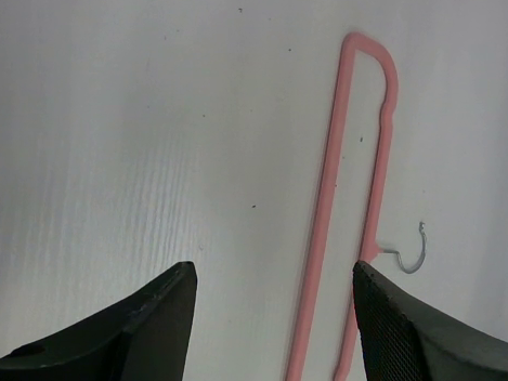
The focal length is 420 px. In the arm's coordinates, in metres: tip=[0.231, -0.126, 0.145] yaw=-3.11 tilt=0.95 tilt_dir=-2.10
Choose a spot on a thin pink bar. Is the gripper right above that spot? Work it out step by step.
Thin pink bar: pixel (354, 43)
Spot straight below the gripper: (141, 231)
Error right in the image ~ 0.172 m
Error up in the image ~ 0.136 m
Image right, in the arm's axes = (cos(yaw), sin(yaw)) = (cos(-3.11), sin(-3.11)) = (-1.000, -0.032)
Image up, in the arm's axes = (-sin(yaw), cos(yaw)) = (0.032, -1.000)
Move = error right * image right + error up * image up = 0.172 * (-1.000, -0.032) + 0.136 * (0.032, -1.000) = (-0.168, -0.142) m
New position = tip + move = (0.231, -0.126) + (-0.168, -0.142) = (0.063, -0.268) m
Length of the move = sqrt((-0.168)**2 + (-0.142)**2) = 0.220 m
Lined up (within 0.02 m)? 0.220 >= 0.02, so no
